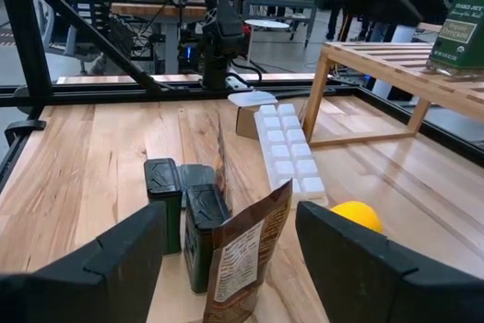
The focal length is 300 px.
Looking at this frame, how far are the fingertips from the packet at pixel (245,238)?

roughly 9.3 cm

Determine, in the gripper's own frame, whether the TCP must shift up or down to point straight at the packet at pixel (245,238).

down

